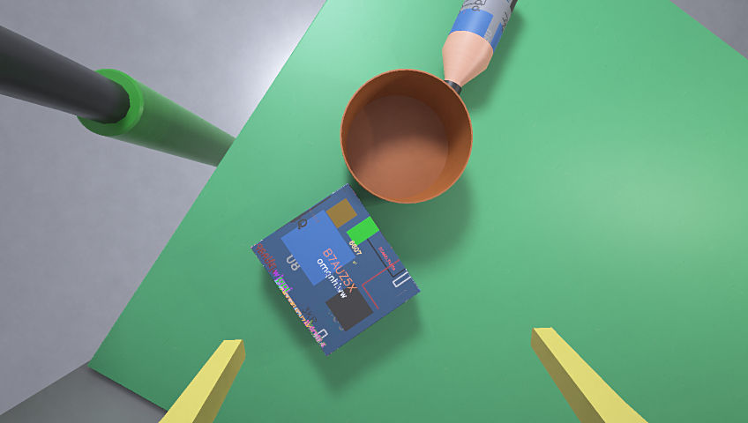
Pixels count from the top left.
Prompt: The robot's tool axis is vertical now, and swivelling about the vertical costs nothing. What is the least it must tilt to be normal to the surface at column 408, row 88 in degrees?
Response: 84 deg

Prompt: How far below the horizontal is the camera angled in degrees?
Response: 85 deg

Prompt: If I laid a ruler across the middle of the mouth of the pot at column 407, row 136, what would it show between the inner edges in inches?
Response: 6.4 in

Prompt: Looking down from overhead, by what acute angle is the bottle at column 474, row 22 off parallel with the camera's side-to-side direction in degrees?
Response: 65 deg

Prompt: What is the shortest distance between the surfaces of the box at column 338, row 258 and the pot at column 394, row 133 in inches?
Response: 0.4 in

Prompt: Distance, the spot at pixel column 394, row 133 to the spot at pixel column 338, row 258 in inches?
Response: 7.9 in

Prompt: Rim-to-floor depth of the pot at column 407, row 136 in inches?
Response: 3.2 in

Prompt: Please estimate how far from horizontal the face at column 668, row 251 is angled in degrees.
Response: 0 deg

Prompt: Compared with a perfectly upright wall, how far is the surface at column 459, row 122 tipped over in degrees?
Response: 3 deg

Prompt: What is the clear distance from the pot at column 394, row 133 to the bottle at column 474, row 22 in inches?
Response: 0.4 in

